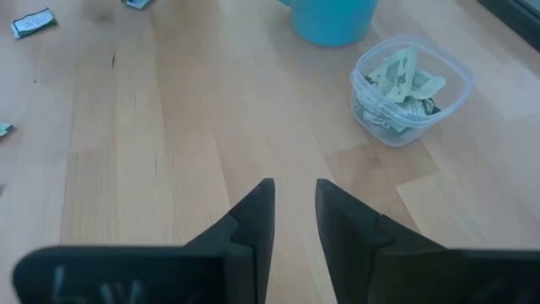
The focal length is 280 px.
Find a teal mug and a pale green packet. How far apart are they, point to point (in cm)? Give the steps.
Teal mug: pixel (329, 21), depth: about 29.7 cm
Pale green packet: pixel (35, 22), depth: about 36.6 cm
Difference in the image plane: about 38.2 cm
Depth difference = 36.6 - 29.7 = 6.9 cm
Total distance = sqrt(difference in the image plane^2 + depth difference^2) = sqrt(38.2^2 + 6.9^2) = 38.8 cm
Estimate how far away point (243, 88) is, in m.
0.300
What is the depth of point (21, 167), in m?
0.255
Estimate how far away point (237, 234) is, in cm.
6.3
